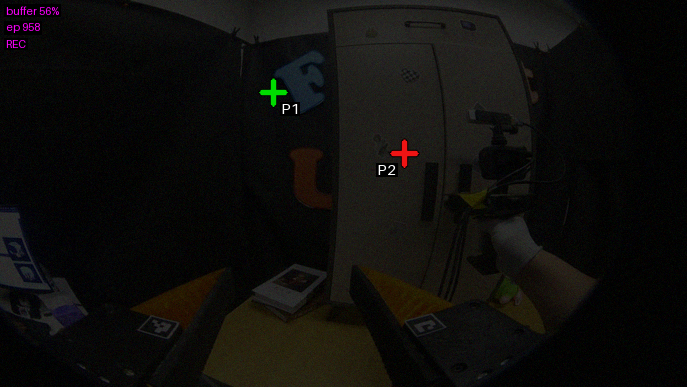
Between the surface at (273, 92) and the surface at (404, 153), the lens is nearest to the surface at (404, 153).
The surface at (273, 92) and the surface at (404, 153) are 32.1 in apart.
